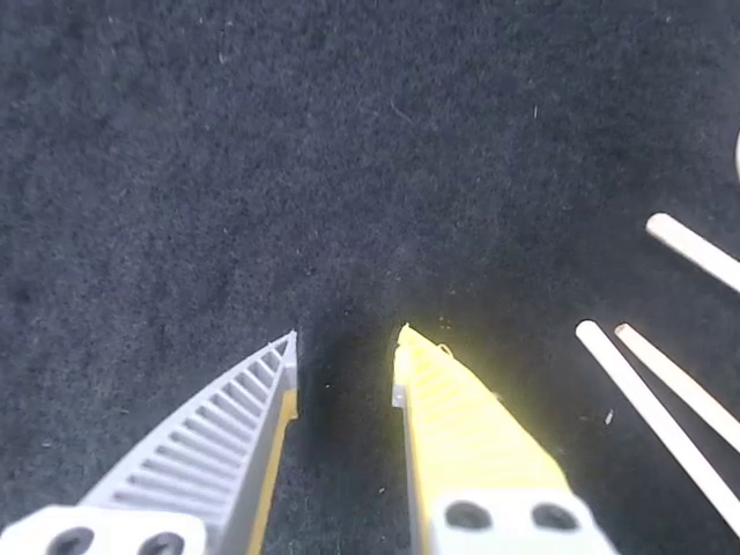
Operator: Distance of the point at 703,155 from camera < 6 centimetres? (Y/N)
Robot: N.
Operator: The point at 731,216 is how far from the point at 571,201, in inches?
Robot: About 1.7 inches.
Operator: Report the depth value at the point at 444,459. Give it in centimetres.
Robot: The point at 444,459 sits about 8.5 centimetres away.
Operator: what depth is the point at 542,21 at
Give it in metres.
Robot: The point at 542,21 sits about 0.139 metres away.
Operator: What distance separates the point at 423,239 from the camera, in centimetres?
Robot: About 13.7 centimetres.
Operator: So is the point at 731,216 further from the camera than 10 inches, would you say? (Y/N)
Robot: N.
